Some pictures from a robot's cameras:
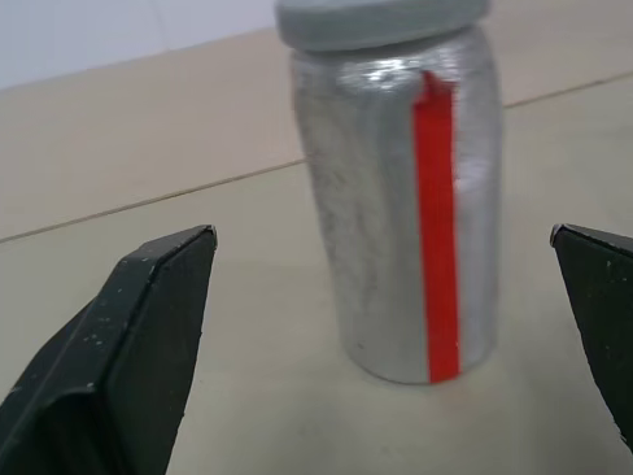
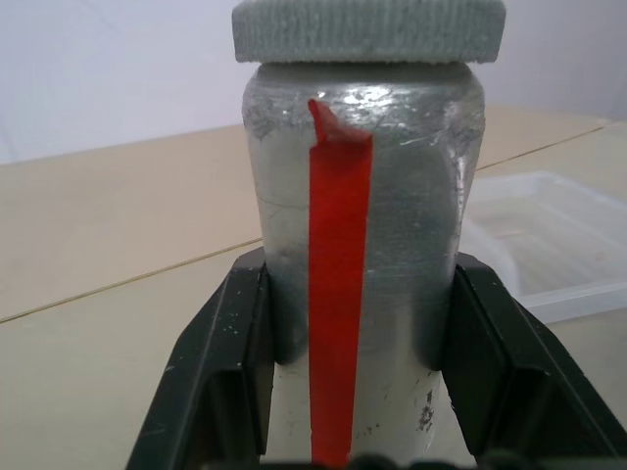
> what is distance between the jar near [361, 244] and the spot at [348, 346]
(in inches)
0.8 inches.
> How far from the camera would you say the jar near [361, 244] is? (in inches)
2.5 inches.
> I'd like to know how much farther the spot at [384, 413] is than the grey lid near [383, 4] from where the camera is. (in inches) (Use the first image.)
1.7 inches.
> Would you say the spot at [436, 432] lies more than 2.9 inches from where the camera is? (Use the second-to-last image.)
Yes.
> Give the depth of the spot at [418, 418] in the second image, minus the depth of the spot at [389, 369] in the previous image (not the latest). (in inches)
-2.2 inches.
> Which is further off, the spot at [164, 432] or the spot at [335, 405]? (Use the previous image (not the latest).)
The spot at [335, 405].
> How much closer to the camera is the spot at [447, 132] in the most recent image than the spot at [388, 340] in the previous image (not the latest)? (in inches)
3.1 inches.
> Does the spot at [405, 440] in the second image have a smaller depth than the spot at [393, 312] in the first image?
Yes.
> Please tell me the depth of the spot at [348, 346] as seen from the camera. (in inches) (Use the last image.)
2.8 inches.
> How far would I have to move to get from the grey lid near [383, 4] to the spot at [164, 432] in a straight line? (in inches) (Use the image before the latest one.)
3.3 inches.
